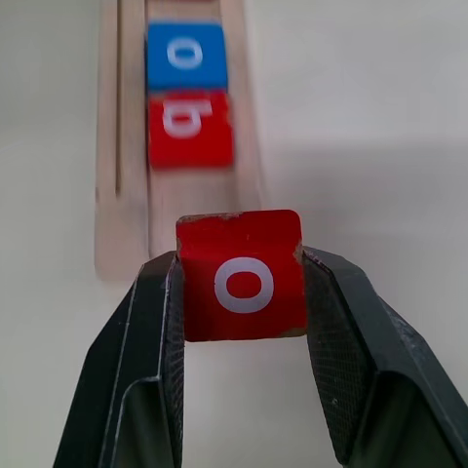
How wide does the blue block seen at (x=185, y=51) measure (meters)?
0.031 meters
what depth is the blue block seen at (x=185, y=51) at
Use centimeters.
15.2 centimeters
